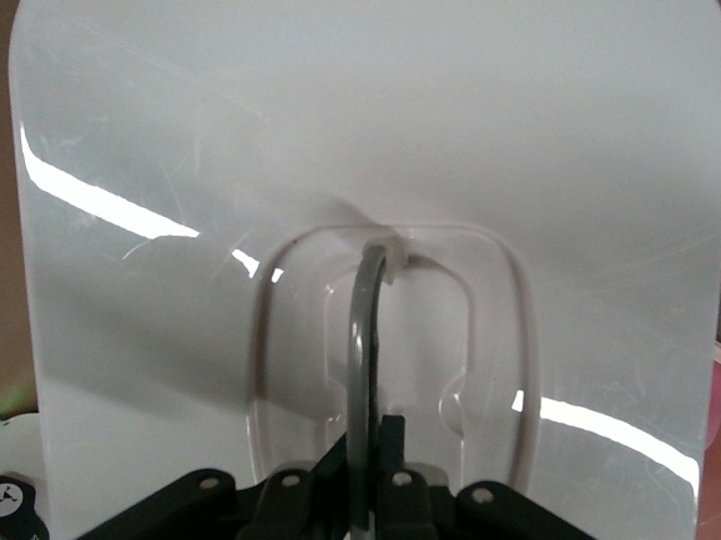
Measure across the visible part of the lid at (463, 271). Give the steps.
Physical size ≈ 23.4 cm
Edges: (26, 271), (720, 271)
Size in the image = 720 − 26 = 694 px
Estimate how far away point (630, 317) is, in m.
0.172
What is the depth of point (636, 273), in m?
0.169
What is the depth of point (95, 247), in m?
0.154
